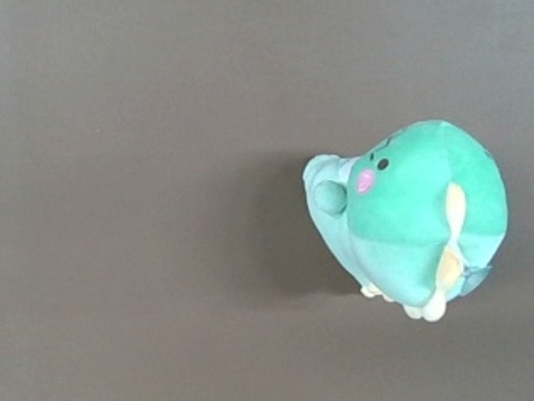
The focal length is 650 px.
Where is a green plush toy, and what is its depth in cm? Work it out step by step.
Location: (410, 213)
Edge pixels: (387, 138), (444, 313)
Size in the image = √((444 - 387)² + (313 - 138)²) = 184 px
Actual size ≈ 12.1 cm
Distance = focal length · actual size / size in the image = 650 · 12.1 / 184 = 42.7 cm
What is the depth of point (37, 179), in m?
0.582
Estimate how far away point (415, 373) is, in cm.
61.8
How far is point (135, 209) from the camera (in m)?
0.587
